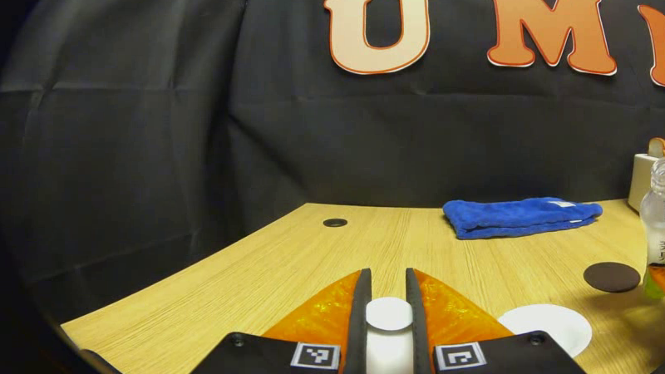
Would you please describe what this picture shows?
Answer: A gripper with orange and black fingers holds a white object over a wooden table with a folded cloth, a white round dish and a bottle at the right edge, in front of a dark fabric backdrop with large letters.
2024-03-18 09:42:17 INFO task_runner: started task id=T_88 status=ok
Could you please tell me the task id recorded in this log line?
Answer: The task id recorded in the log line is T_88.
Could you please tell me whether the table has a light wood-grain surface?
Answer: Yes, the table has a light wood-grain surface.
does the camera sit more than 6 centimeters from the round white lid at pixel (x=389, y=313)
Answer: yes
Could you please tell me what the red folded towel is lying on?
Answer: The towel is blue; it's on the table.
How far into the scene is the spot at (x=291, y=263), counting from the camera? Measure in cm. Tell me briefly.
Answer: It's 43.6 centimeters away.
